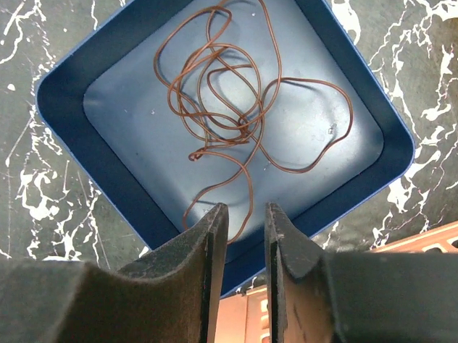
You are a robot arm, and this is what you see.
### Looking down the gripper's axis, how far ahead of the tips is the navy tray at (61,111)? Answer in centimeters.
9.0 centimeters

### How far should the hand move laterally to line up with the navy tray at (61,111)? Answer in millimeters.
128 millimeters left

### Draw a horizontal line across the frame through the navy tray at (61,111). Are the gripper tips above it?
no

